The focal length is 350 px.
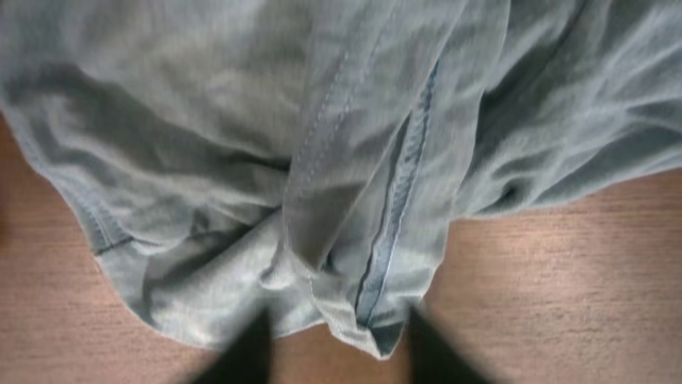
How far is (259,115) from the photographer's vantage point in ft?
0.37

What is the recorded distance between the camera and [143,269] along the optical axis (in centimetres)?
13.3

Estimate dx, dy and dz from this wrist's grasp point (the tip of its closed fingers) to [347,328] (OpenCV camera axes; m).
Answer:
(0.003, 0.013, 0.023)

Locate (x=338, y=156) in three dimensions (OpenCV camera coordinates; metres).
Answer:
(-0.001, -0.010, 0.093)

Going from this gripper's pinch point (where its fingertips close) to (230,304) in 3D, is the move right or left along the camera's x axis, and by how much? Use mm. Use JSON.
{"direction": "left", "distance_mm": 42}

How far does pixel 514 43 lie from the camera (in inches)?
3.59

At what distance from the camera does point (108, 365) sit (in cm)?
16.8

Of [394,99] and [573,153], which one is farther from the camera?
[573,153]

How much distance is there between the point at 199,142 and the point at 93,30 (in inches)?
1.69

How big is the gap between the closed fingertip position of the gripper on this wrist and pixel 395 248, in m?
0.03

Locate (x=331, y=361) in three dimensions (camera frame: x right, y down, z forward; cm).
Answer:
(-0.5, 8.0, 16.5)

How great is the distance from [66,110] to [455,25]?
11.6 centimetres

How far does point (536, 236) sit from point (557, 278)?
0.03 metres

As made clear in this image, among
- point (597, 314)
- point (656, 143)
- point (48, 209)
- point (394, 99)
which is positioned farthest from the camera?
point (597, 314)

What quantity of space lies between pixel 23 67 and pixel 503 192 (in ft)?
0.51

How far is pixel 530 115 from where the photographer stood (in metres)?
0.10

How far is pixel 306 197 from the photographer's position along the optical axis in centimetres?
9.9

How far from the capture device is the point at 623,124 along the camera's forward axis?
10.7 cm

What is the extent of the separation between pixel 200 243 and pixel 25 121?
6.6 centimetres

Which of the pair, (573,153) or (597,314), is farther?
(597,314)

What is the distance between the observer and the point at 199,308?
0.426ft

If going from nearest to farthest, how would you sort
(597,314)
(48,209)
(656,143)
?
(656,143)
(48,209)
(597,314)

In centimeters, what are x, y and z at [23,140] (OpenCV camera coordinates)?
(-10.1, -1.7, 10.9)

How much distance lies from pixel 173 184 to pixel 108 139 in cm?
2.4

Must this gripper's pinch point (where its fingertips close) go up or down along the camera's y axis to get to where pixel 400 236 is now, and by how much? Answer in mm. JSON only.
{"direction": "up", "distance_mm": 21}

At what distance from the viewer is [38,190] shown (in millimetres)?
126

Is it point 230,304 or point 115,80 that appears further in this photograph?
point 230,304
